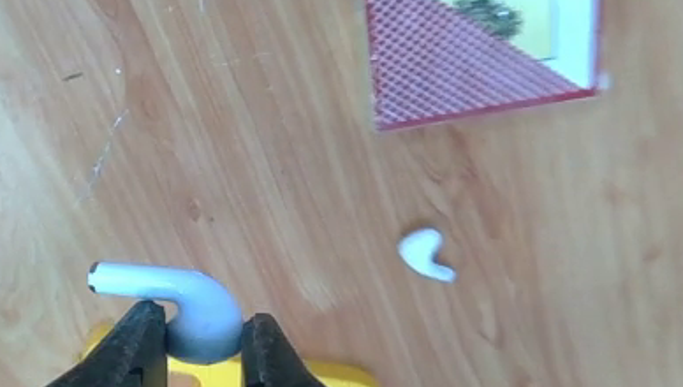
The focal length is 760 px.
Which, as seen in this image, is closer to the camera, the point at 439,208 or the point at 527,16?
the point at 527,16

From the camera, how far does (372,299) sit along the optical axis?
34.1 cm

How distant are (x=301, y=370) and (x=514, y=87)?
22.1 cm

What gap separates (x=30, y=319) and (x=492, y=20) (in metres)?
0.221

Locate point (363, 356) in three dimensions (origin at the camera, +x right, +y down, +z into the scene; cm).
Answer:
(0.9, 7.5, 34.9)

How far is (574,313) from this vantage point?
0.368m

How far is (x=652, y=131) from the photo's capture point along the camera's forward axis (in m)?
0.349

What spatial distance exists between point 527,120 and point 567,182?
3.6 centimetres

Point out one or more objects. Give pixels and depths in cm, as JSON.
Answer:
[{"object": "red card box", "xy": [486, 21], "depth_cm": 29.4}]

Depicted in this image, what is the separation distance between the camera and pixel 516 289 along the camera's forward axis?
1.171 ft

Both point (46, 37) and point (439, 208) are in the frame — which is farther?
point (439, 208)

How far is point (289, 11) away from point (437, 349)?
168mm

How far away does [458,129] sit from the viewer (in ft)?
1.071

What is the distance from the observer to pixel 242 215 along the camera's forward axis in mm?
315

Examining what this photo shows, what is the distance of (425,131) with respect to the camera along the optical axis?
32.3cm

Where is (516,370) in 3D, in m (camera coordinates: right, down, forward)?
(0.082, 0.085, 0.371)

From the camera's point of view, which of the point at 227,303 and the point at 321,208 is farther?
the point at 321,208

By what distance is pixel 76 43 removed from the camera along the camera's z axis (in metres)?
0.279
